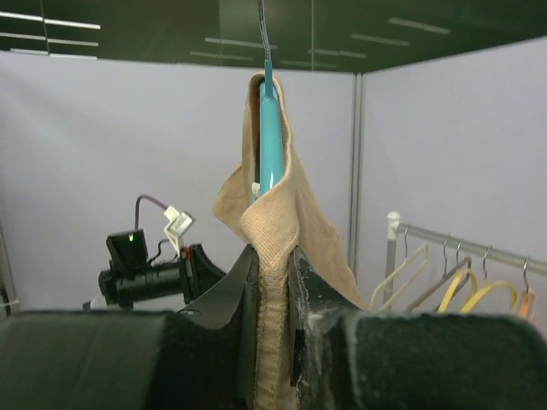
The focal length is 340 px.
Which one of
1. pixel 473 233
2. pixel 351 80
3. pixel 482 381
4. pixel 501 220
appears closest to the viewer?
pixel 482 381

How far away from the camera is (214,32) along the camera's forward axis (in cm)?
165.7

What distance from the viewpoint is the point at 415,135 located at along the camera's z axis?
3.018ft

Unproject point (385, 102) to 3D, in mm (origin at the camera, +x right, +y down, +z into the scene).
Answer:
(329, -319, 1003)

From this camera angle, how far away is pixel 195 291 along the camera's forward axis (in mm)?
535

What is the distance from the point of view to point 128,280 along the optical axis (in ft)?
1.773

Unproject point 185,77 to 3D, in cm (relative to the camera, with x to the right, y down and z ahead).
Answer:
(-24.4, -35.4, 89.5)

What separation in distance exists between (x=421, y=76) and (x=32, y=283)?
43.90 inches

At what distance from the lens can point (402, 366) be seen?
0.031 metres

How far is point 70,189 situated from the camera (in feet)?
2.690

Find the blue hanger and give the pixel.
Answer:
(271,145)

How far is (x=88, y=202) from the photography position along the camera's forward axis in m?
0.840

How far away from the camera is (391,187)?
1.035m

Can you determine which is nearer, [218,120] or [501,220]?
[501,220]

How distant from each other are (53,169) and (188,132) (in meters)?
0.340

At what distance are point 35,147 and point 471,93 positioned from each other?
102.7 cm

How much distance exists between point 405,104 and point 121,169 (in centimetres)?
79.2

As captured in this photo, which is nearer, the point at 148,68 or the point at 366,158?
the point at 148,68
